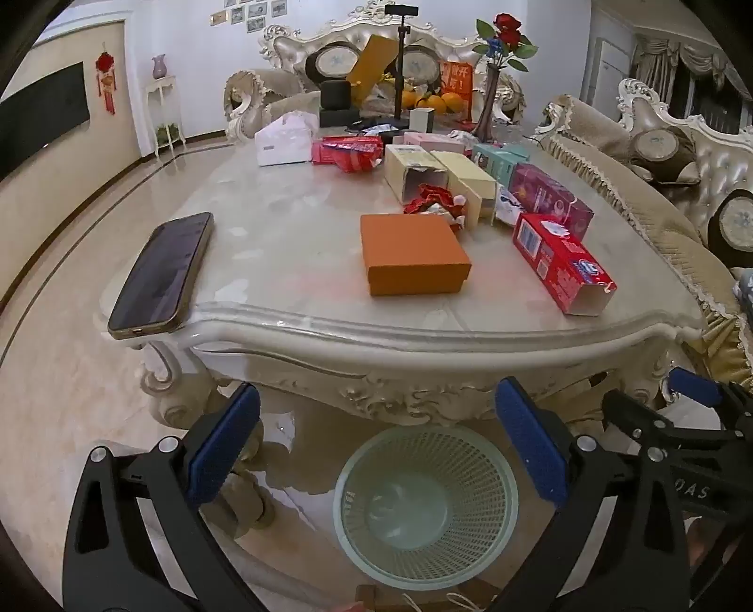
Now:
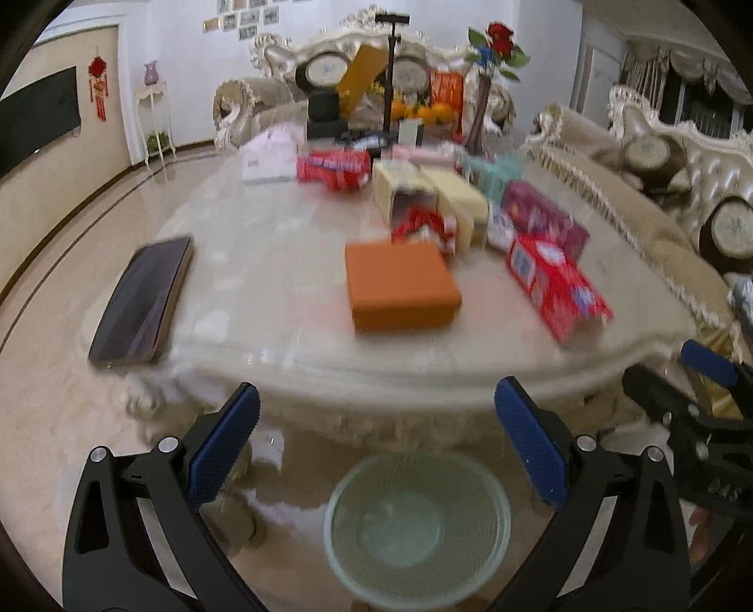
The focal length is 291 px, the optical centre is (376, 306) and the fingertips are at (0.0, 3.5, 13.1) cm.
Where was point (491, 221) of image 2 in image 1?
[499, 200]
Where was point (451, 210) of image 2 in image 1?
[460, 187]
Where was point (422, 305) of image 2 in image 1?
[434, 267]
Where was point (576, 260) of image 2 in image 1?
[581, 237]
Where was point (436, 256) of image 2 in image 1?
[446, 227]
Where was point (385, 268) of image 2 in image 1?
[399, 236]
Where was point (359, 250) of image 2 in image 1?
[373, 220]
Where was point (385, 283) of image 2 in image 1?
[398, 249]
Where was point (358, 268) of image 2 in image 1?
[373, 236]
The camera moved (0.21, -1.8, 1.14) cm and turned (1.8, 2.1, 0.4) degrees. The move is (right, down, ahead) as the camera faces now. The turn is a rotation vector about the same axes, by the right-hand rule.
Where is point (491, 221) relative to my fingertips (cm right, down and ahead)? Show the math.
Same point in image 1: (499, 200)
Lens distortion: too large to triangulate
Depth by eye: about 28.6 cm
Right of the camera: about 12.4 cm
Down from the camera: about -9.2 cm
Offset = (right, down, depth) - fingertips = (12.4, -9.2, 28.6) - (0.0, 3.5, 13.1) = (12.4, -12.7, 15.5) cm
Would closing now pinch that exact spot? no
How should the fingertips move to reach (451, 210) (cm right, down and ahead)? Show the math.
Same point in image 1: (460, 187)
Lens distortion: too large to triangulate
Depth by eye: about 26.2 cm
Right of the camera: about 7.2 cm
Down from the camera: about -9.2 cm
Offset = (right, down, depth) - fingertips = (7.2, -9.2, 26.2) - (0.0, 3.5, 13.1) = (7.2, -12.7, 13.1) cm
Would closing now pinch that exact spot? no
